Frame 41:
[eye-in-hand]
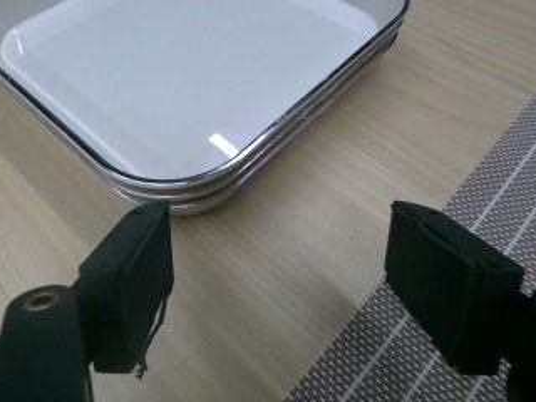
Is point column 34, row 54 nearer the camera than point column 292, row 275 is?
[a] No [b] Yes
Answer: [a] No
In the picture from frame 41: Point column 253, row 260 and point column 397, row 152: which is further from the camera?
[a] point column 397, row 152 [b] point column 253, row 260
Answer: [a] point column 397, row 152
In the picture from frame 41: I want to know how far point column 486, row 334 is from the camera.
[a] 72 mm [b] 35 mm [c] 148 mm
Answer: [a] 72 mm
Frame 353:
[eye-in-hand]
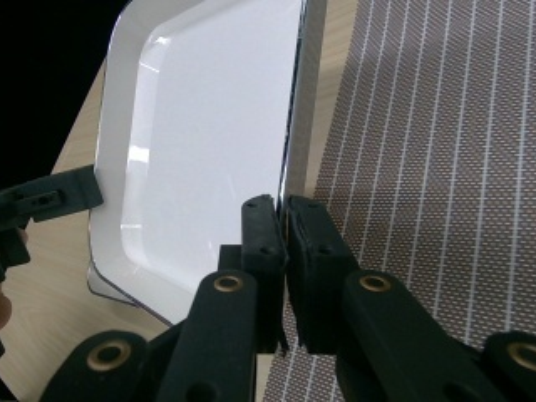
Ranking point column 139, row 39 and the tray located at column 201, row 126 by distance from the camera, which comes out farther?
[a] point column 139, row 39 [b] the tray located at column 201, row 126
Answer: [a] point column 139, row 39
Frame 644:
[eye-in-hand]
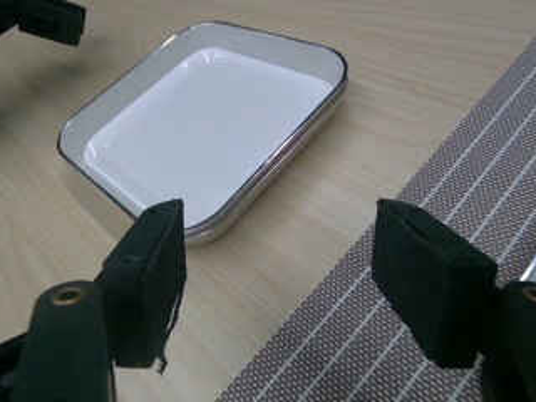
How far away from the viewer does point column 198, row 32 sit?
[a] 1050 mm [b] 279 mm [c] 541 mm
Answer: [b] 279 mm
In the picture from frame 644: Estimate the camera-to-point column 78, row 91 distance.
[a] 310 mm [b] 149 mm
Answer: [a] 310 mm
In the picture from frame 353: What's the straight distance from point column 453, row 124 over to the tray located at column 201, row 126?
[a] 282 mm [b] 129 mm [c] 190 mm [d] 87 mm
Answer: [b] 129 mm
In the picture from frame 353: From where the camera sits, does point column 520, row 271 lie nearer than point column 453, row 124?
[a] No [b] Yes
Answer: [b] Yes
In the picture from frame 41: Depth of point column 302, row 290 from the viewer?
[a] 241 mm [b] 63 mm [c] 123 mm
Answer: [c] 123 mm
